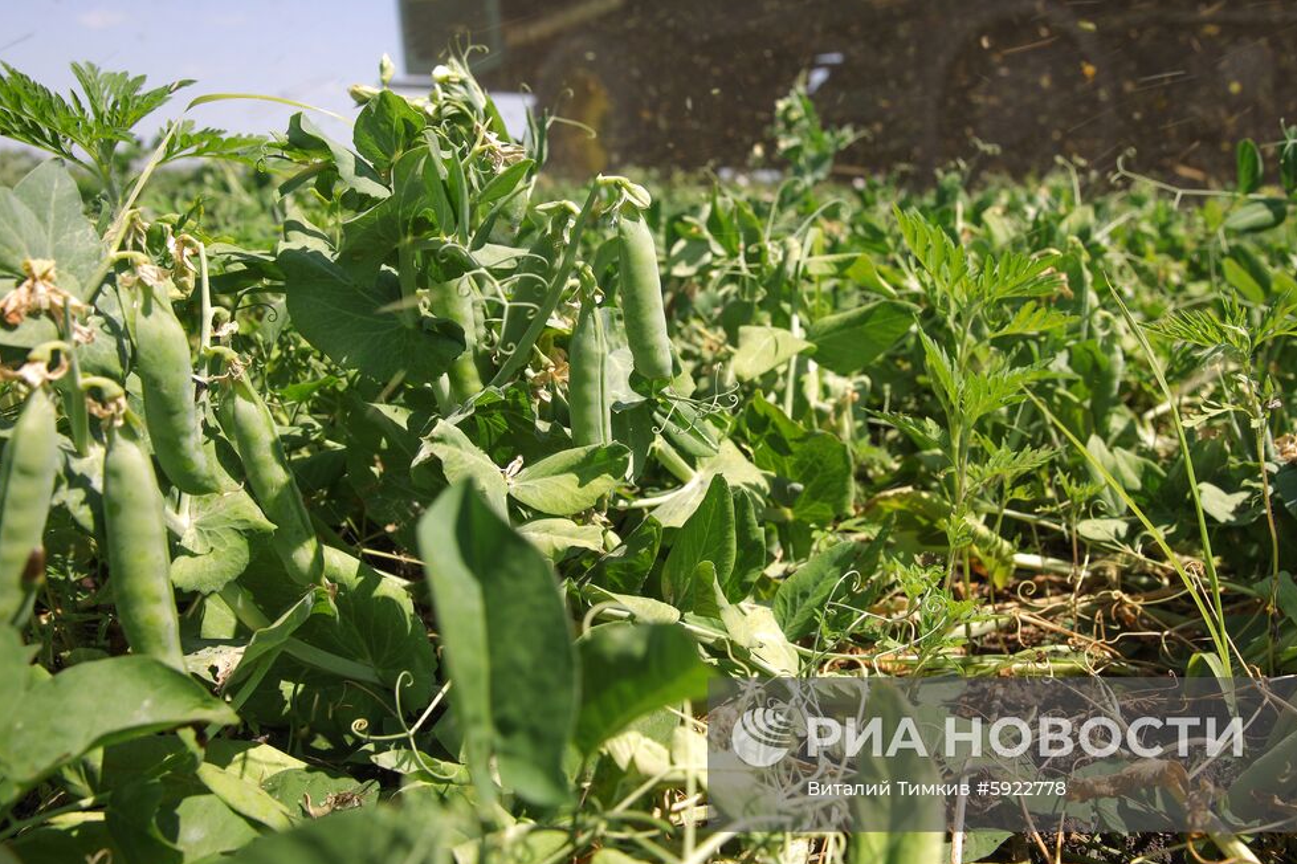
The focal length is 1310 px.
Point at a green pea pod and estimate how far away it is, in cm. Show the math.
Location: (138, 553)
Endpoints: (118, 428), (160, 660)
Span in pixels = sqrt((160 - 118)^2 + (660 - 428)^2) = 236 px
Real span: about 6.1 cm
Distance from the camera = focal length * real span / span in pixels = 1310 * 6.1 / 236 = 33.9 cm
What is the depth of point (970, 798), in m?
0.445
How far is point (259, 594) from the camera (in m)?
0.423
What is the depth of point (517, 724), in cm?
29.7
